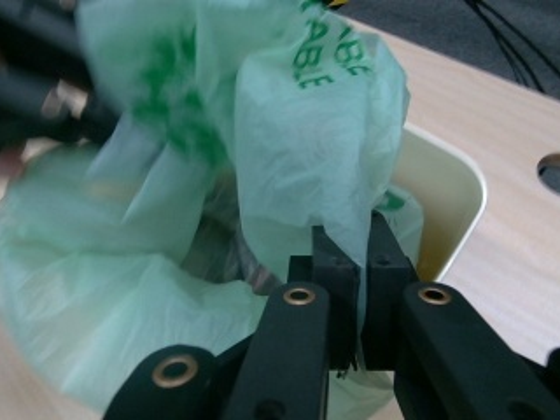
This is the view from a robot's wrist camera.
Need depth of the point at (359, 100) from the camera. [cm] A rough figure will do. It's 9 cm away.
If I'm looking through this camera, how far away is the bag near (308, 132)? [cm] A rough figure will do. The camera is 9 cm from the bag near (308, 132).
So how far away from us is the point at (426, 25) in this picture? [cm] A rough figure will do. Approximately 140 cm.
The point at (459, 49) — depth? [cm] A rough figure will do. Around 131 cm.
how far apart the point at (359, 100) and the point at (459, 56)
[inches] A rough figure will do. Looks like 57 in.
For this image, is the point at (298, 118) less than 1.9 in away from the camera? No
